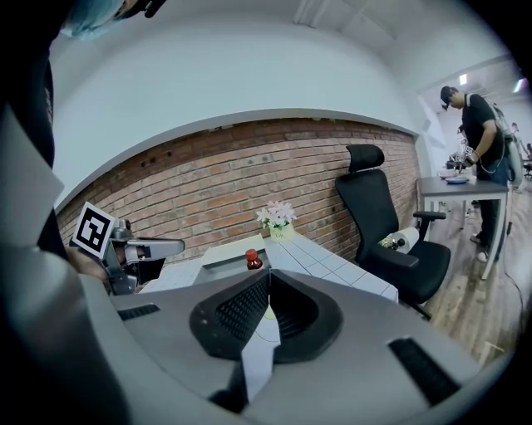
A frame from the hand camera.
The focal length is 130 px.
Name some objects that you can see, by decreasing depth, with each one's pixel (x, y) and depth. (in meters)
- potted pink flower: [278, 217], 0.558 m
- red-brown bottle: [253, 262], 0.328 m

